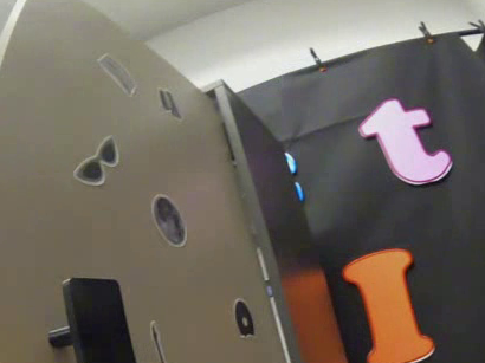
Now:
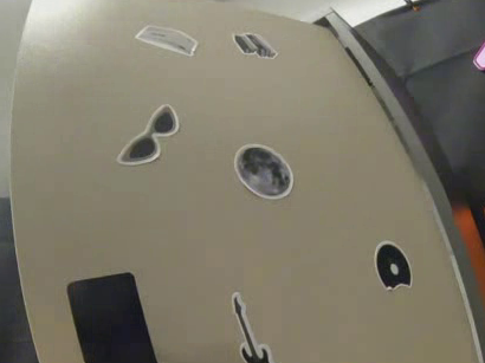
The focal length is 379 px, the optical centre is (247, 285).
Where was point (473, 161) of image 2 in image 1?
[337, 226]
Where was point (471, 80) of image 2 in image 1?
[352, 147]
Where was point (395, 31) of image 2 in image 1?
[295, 92]
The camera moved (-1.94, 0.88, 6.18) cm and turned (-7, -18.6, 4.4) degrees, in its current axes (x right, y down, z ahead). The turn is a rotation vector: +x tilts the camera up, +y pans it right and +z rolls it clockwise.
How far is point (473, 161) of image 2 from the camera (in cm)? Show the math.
Same point in image 1: (337, 226)
Lens distortion: too large to triangulate
Depth by eye ≈ 62.5 cm
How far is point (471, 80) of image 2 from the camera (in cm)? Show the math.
Same point in image 1: (352, 147)
Lens distortion: too large to triangulate
Depth by eye ≈ 59.0 cm
